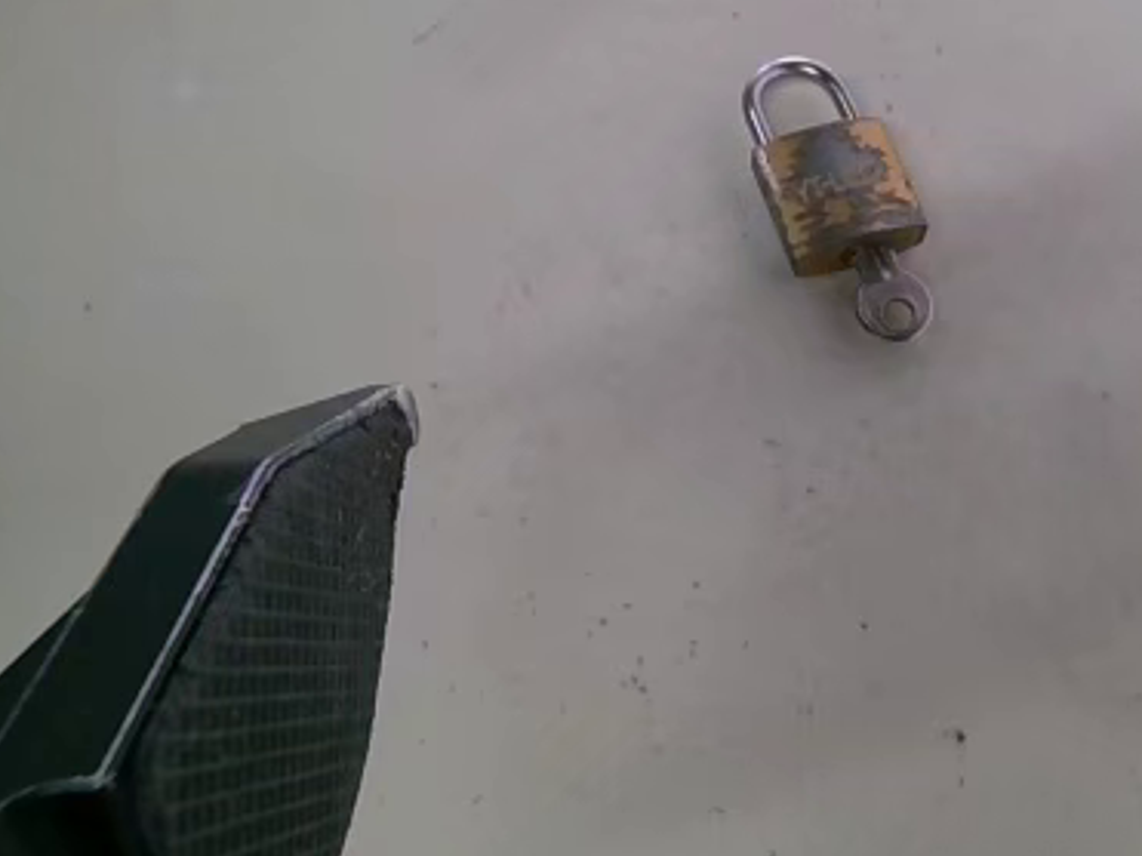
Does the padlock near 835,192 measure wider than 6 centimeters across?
No.
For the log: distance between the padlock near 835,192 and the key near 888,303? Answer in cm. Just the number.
2.1
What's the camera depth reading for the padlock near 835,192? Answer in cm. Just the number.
20.2
